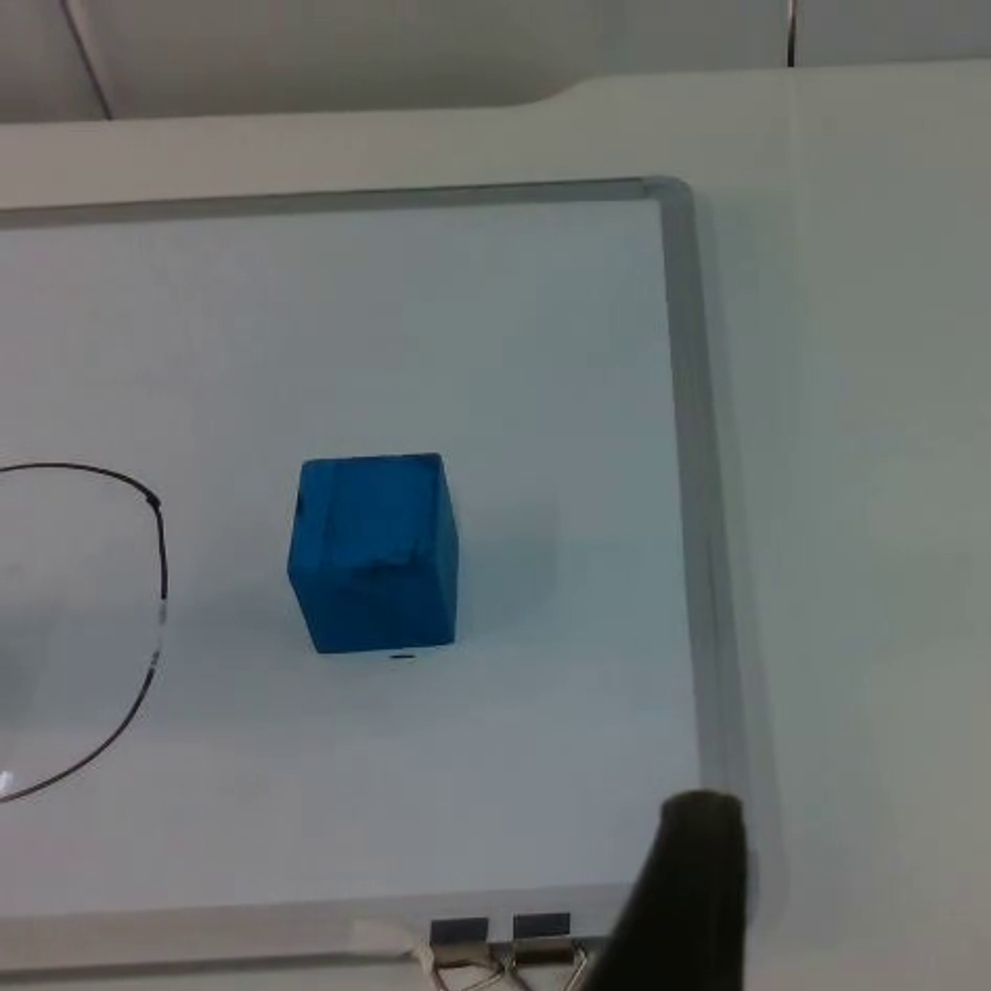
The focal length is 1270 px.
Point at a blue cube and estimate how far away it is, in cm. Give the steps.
Pixel: (373, 552)
Edge pixels: (368, 458), (377, 651)
Apparent size = sqrt((377 - 368)**2 + (651 - 458)**2) = 193 px
Real size ~ 6.7 cm
Depth = focal length * real size / apparent size = 1270 * 6.7 / 193 = 44.1 cm
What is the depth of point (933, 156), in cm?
65.1
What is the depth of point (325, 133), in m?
0.68
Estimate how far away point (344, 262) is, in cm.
60.1
